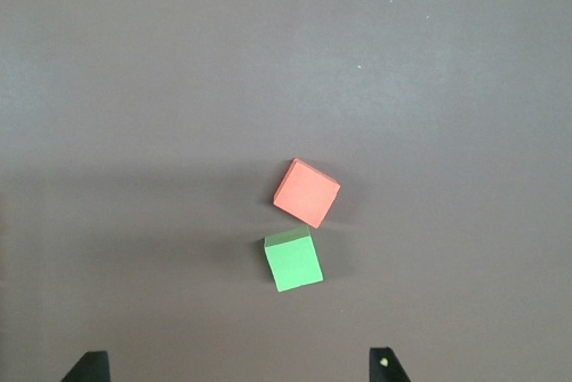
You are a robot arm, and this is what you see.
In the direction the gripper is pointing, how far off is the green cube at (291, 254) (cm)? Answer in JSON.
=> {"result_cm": 37.4}
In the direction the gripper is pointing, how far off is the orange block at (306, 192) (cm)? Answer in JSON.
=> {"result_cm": 37.0}
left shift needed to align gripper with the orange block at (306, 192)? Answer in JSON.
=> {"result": false}
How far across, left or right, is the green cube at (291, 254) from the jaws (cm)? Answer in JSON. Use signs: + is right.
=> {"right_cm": 4.1}
